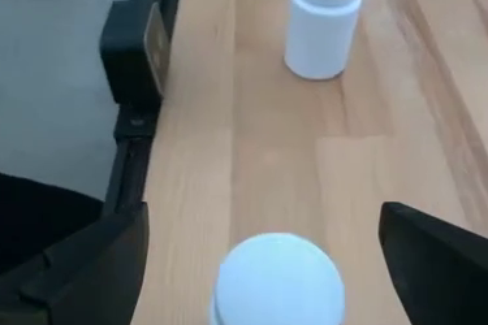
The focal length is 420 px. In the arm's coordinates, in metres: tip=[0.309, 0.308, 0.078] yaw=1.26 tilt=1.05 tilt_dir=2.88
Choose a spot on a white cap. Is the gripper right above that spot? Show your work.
White cap: at (277, 310)
Going straight down, the gripper lands at: (261, 255)
Offset right in the picture ≈ 0.004 m
Offset up in the picture ≈ -0.016 m
Picture right, in the arm's axes = (cos(yaw), sin(yaw)) = (cos(1.26), sin(1.26)) = (0.306, 0.952)
Picture up, in the arm's axes = (-sin(yaw), cos(yaw)) = (-0.952, 0.306)
Move = offset right × picture right + offset up × picture up = 0.004 × (0.306, 0.952) + (-0.016) × (-0.952, 0.306) = (0.016, -0.001) m
Target = tip + move = (0.309, 0.308) + (0.016, -0.001) = (0.325, 0.307) m
Distance to move = √(0.016² + (-0.001)²) = 0.016 m
Lined up (within 0.02 m)? 0.016 < 0.02, so yes
